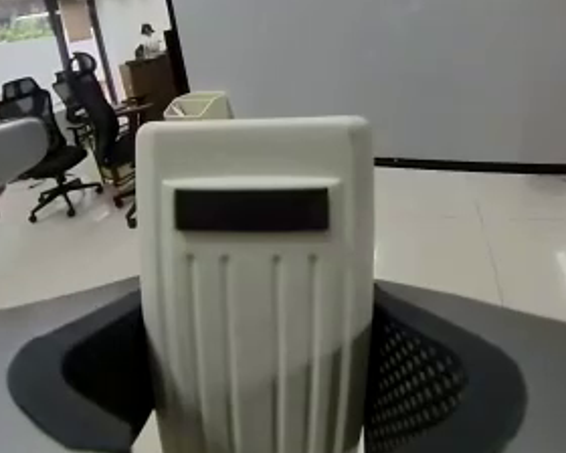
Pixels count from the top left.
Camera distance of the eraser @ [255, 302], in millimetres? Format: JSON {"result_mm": 84}
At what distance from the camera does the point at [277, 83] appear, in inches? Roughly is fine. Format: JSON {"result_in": 22}
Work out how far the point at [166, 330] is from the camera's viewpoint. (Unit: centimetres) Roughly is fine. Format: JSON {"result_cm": 9}
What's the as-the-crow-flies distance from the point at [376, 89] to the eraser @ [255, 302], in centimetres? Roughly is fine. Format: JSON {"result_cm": 49}
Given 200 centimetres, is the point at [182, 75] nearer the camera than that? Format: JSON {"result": true}
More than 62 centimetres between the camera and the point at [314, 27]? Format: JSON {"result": false}
